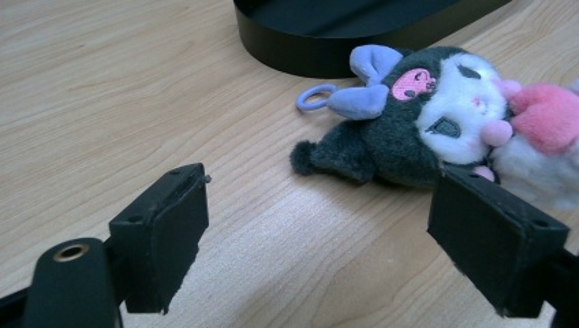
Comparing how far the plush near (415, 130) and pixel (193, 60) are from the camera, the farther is pixel (193, 60).
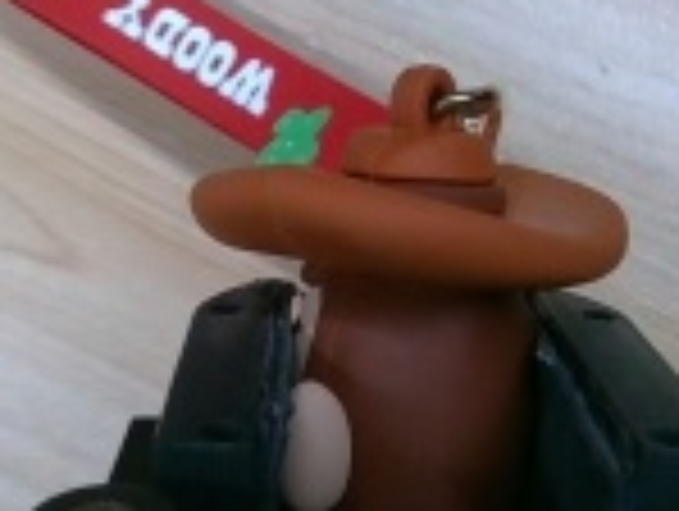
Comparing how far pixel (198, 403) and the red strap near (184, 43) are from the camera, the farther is the red strap near (184, 43).
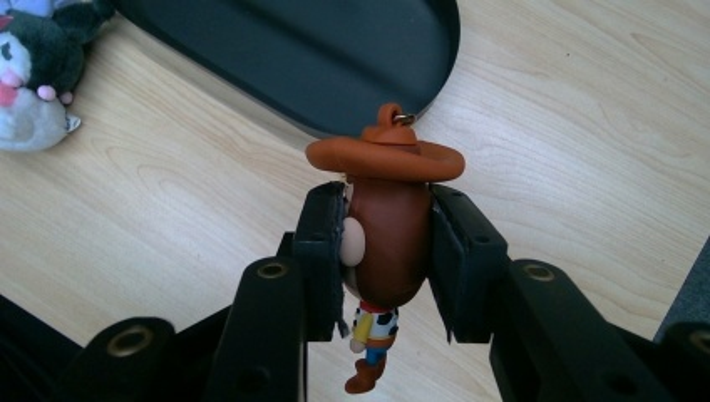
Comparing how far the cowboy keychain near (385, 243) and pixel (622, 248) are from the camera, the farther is pixel (622, 248).
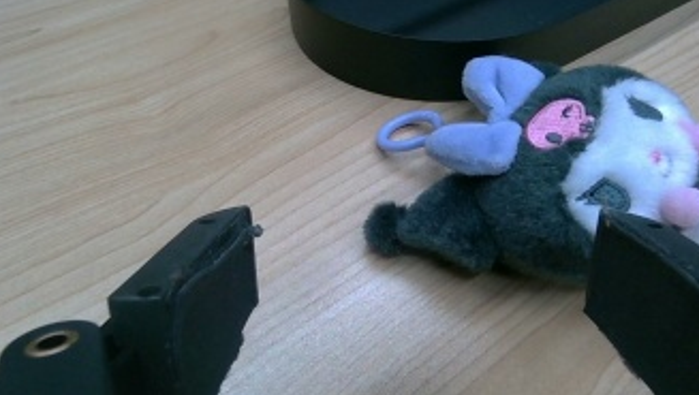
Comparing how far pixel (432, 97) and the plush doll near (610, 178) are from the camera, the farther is pixel (432, 97).
